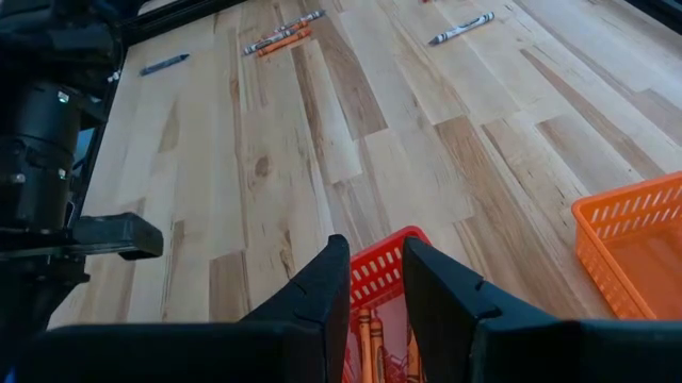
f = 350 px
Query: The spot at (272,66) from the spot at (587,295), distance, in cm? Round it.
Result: 47 cm
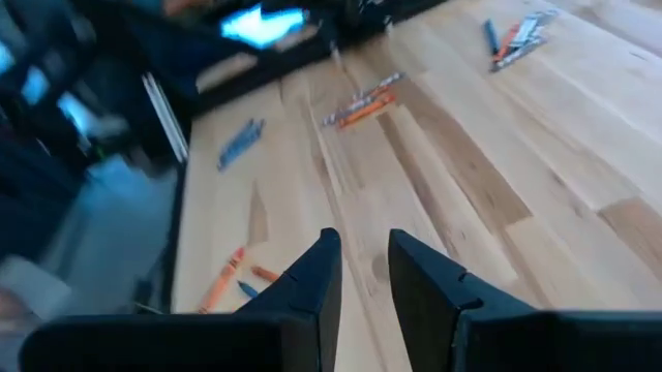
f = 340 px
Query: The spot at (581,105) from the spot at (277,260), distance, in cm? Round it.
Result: 38 cm
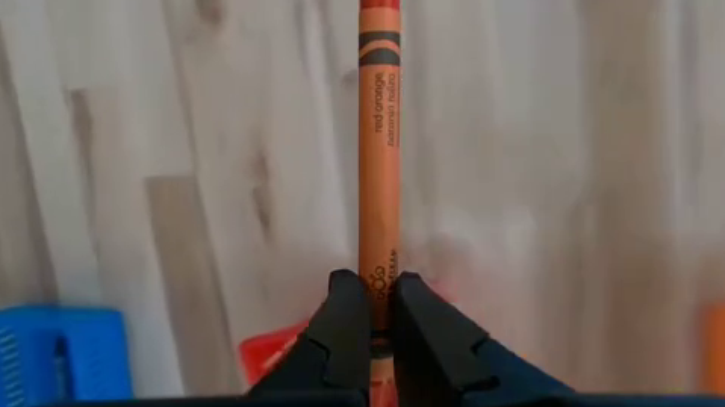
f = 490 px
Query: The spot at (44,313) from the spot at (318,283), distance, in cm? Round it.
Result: 18 cm
